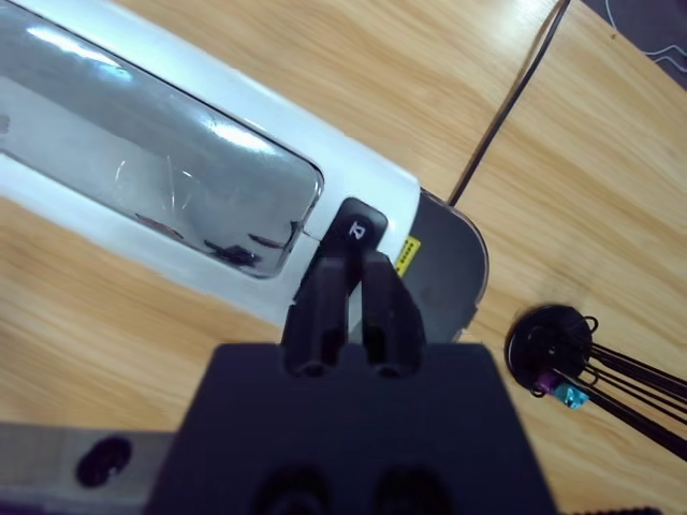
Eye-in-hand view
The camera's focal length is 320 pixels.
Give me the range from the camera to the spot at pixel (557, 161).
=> ~35.9cm
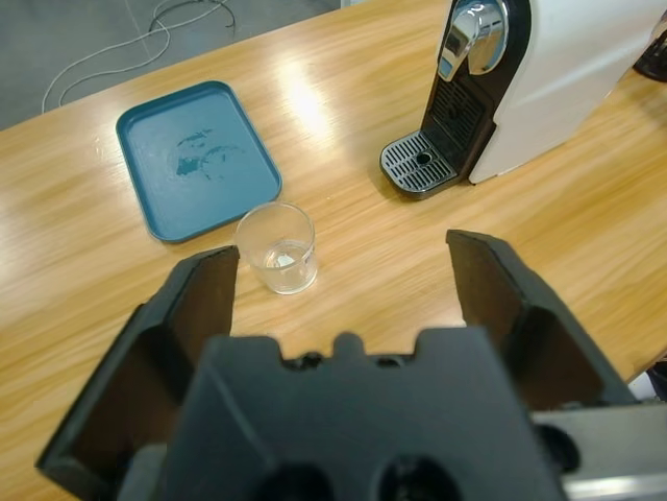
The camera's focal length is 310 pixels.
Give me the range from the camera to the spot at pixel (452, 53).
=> ~26.4cm
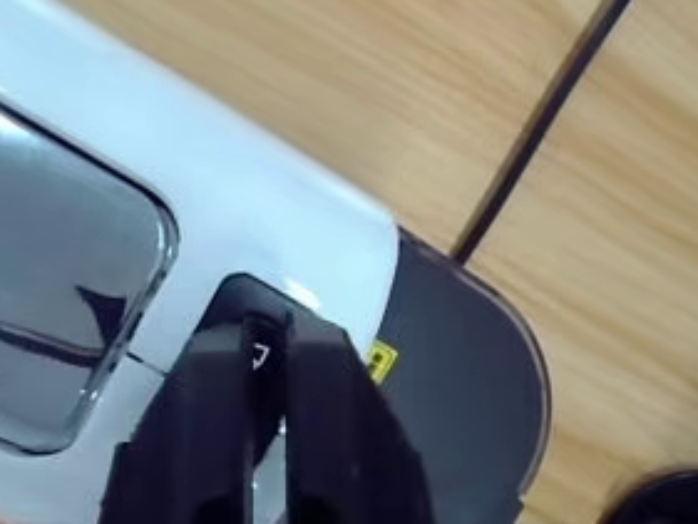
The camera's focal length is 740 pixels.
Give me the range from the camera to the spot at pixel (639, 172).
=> ~39.1cm
